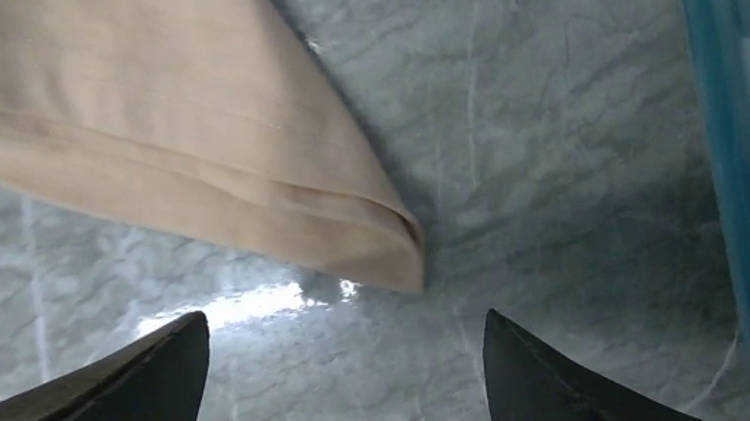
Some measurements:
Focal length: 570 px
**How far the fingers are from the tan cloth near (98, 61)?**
about 11.3 cm

